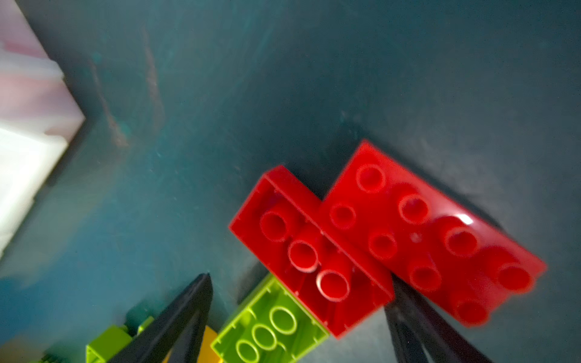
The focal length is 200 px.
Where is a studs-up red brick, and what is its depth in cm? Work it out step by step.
Location: (384, 224)
Opposite edges: (330, 331), (429, 185)
Size in the image = sqrt((429 - 330)^2 + (331 - 185)^2) = 176 px
True size ≈ 6.7 cm
Depth = focal length * true size / size in the image = 200 * 6.7 / 176 = 7.6 cm
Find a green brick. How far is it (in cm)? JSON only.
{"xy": [271, 330], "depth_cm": 9.6}
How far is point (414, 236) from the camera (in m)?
0.072
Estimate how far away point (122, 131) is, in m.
0.136
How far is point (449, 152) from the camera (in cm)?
7.9
